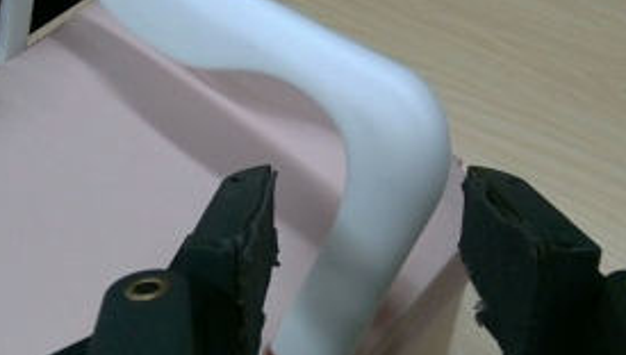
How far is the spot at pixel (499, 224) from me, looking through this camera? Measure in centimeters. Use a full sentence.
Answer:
The distance from the camera to the spot at pixel (499, 224) is 8.2 cm.
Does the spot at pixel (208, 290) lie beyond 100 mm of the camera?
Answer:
no
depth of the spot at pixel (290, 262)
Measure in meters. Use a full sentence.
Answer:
The spot at pixel (290, 262) lies at roughly 0.149 m from the camera.
